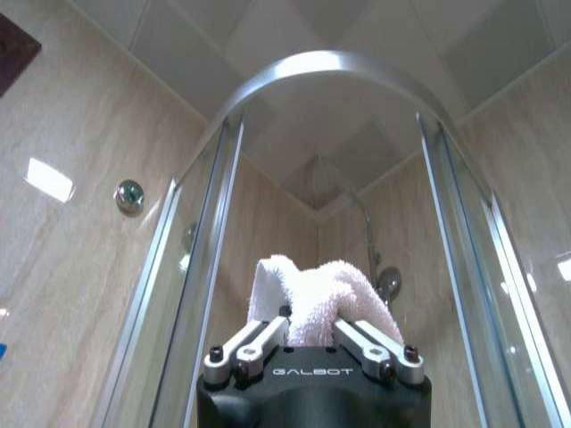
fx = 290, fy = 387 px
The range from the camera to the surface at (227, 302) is 1160 mm.
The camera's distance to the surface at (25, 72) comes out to 925 mm.
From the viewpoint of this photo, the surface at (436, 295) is 1078 mm away.
